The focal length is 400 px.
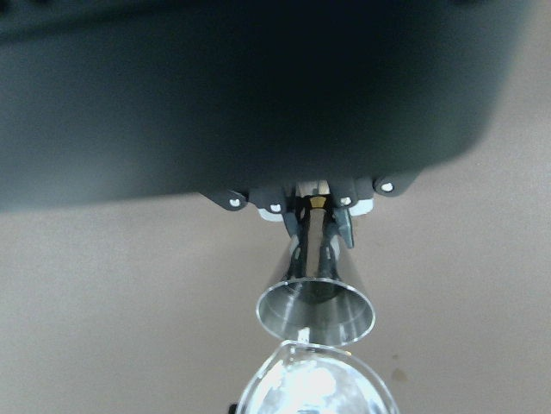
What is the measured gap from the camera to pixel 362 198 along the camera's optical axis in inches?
7.57

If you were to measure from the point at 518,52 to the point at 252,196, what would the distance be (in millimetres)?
240

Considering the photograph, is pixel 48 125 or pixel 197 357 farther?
pixel 197 357

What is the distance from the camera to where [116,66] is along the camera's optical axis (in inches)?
4.36

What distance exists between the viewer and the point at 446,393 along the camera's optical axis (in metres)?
0.37

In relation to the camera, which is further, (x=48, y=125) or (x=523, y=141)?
(x=523, y=141)

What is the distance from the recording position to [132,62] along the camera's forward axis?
0.11 metres

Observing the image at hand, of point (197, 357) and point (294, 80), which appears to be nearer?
point (294, 80)

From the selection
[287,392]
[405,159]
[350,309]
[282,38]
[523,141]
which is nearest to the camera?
[282,38]

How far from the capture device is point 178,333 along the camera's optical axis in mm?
384

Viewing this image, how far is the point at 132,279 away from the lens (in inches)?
14.69

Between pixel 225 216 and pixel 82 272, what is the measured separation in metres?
0.15

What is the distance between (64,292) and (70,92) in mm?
324

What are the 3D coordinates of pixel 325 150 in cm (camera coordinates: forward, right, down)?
(12.7, 1.5, -1.8)

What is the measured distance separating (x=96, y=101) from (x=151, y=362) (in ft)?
1.11

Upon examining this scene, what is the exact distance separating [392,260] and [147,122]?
0.882ft

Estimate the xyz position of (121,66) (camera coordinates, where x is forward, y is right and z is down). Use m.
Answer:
(0.111, -0.043, -0.039)

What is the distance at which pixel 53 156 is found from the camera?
0.460 feet

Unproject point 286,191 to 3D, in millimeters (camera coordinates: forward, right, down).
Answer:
(197, 5, -7)

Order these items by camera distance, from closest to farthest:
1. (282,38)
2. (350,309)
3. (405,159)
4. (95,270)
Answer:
1. (282,38)
2. (405,159)
3. (350,309)
4. (95,270)

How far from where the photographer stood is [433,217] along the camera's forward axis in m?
0.33

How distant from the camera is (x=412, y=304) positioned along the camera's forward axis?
13.88 inches

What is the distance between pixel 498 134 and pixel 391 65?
0.817 feet
